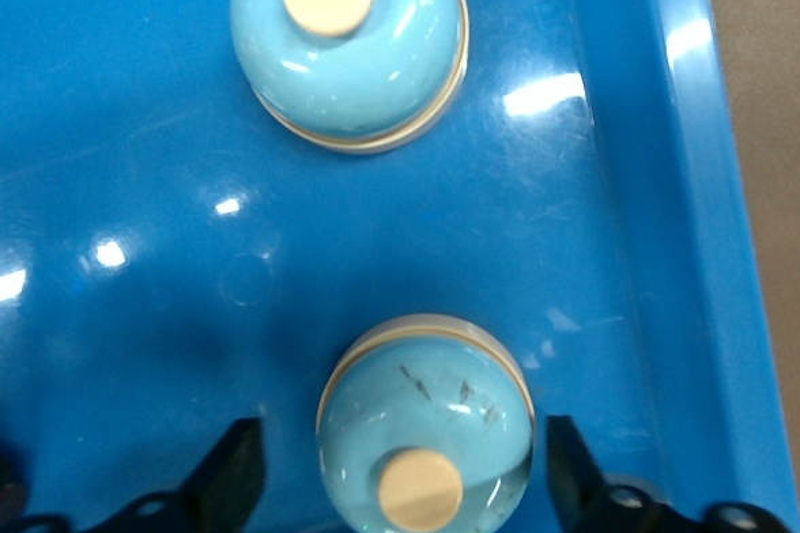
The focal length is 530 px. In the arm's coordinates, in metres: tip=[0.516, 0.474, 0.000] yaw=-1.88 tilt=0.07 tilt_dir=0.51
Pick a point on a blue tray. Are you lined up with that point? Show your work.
Blue tray: pixel (197, 257)
Going straight down, the gripper lands at: (403, 430)
Offset right in the picture ≈ -0.063 m
Offset up in the picture ≈ 0.055 m
Picture right, in the arm's axes = (cos(yaw), sin(yaw)) = (cos(-1.88), sin(-1.88)) = (-0.304, -0.953)
Picture up, in the arm's axes = (-sin(yaw), cos(yaw)) = (0.953, -0.304)
Move = offset right * picture right + offset up * picture up = -0.063 * (-0.304, -0.953) + 0.055 * (0.953, -0.304) = (0.072, 0.043) m
Target = tip + move = (0.516, 0.474) + (0.072, 0.043) = (0.588, 0.517) m
Length of the move = sqrt(0.072^2 + 0.043^2) = 0.084 m
Lined up (within 0.02 m)? 0.084 >= 0.02, so no
